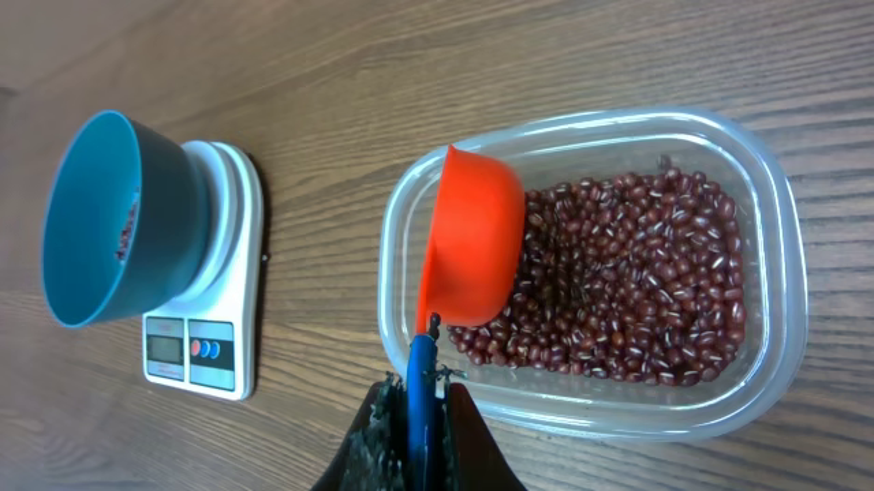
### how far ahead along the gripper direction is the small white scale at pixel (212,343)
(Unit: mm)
225

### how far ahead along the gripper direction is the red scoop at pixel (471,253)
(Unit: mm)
52

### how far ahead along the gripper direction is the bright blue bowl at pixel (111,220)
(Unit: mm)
306

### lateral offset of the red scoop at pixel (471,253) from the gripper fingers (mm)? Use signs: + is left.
-12

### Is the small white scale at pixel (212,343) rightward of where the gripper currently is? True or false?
false

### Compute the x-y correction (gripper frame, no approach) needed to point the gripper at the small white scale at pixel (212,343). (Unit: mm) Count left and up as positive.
185, -156

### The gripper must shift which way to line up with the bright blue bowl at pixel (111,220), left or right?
left

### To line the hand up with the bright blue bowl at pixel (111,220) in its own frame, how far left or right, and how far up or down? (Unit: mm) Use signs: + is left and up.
301, -78

